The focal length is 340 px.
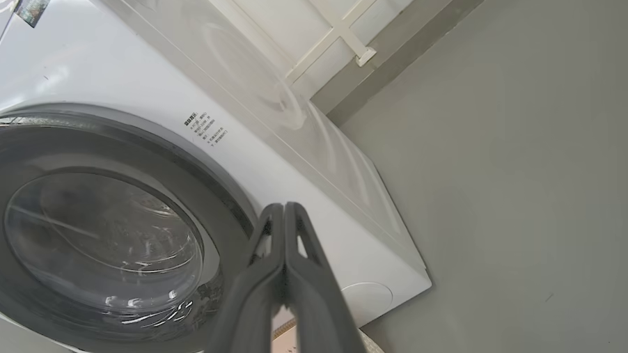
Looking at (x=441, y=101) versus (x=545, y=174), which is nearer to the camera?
(x=545, y=174)

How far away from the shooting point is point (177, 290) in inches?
21.82

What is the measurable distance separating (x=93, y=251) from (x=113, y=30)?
0.371m

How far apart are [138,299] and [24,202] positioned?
24.3 centimetres

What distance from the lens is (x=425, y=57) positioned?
43.75 inches

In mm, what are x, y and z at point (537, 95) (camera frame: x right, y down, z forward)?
(417, -152, 697)

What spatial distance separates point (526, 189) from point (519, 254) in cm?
11.9

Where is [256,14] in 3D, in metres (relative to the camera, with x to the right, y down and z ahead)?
(-0.200, -0.554, 1.171)

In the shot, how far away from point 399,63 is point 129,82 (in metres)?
0.957

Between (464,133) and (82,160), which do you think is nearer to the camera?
(82,160)

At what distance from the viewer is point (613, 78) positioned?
0.599 meters

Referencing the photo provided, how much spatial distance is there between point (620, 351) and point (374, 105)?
898mm

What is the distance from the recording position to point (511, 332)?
470mm

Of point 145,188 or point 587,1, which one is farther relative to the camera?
point 587,1

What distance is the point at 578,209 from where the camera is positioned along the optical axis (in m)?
0.511

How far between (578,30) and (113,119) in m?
0.846

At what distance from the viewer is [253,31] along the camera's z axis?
3.883 ft

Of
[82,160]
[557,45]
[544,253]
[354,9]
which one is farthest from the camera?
[354,9]

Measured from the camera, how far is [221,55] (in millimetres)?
501

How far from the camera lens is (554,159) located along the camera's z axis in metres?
0.587

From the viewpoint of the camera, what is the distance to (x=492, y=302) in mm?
513

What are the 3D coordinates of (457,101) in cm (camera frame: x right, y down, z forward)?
(33.6, -17.8, 86.4)

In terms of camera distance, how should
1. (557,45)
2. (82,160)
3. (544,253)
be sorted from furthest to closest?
(557,45) → (544,253) → (82,160)
